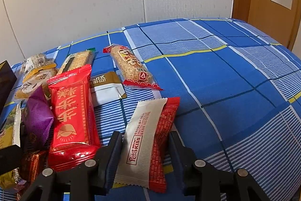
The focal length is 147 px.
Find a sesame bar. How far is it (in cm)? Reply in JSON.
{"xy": [131, 66], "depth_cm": 17.3}
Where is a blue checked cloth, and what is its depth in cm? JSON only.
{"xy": [228, 85], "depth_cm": 17.0}
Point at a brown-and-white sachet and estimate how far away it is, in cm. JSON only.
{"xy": [104, 87], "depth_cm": 16.9}
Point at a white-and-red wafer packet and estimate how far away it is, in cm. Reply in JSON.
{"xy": [145, 145], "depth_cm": 11.1}
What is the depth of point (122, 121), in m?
0.149
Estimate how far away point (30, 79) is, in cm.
19.2
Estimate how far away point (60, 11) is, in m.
0.297
